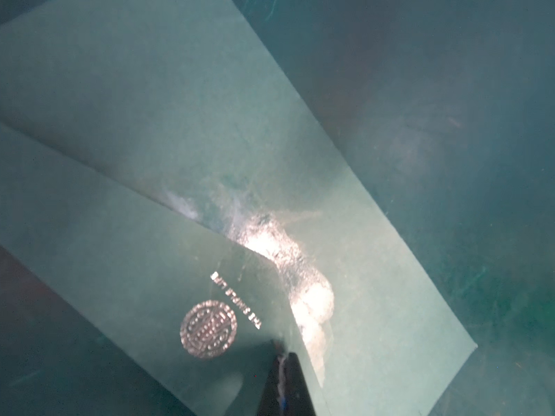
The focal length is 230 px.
**Question:** Point (360, 321) from the dark green envelope at (209, 143), distance in centimeters?
**Answer:** About 9.6 cm, straight-line.

**Question:** So how far is point (140, 197) from point (427, 206) in centimeters?
**Answer:** That's roughly 12.8 cm.

**Question:** Figure out whether point (427, 206) or point (137, 134) is nearer the camera.
**Answer:** Pretty sure it's point (137, 134).

**Question:** Compute the depth of the dark green envelope at (209, 143) in camera coordinates. [centimeters]
**Answer:** Close to 9.3 cm.

**Question:** How far is point (173, 144) from me, looking through this camera in centimeters?
**Answer:** 9.0 cm, roughly.

**Question:** What's the depth to point (360, 321) in centimeters?
**Answer:** Around 10.2 cm.

**Question:** How far away does point (140, 197) sit from the point where this was shot in centimeters?
**Answer:** Looks like 8.6 cm.

